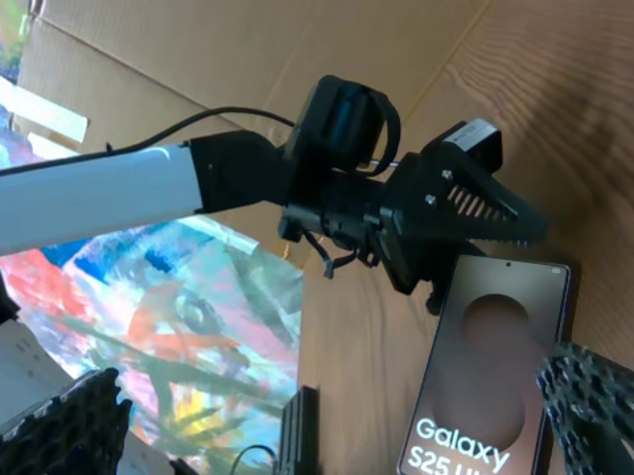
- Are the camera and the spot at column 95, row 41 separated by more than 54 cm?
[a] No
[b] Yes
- b
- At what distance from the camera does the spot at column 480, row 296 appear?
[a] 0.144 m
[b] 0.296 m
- b
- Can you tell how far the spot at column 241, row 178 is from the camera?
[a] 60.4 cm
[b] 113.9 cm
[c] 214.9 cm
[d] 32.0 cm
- d
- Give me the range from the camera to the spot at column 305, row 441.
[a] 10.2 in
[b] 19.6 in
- b
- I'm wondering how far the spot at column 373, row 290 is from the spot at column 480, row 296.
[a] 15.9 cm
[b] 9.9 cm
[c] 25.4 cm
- c
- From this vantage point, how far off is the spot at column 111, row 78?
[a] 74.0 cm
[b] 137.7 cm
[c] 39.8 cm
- a
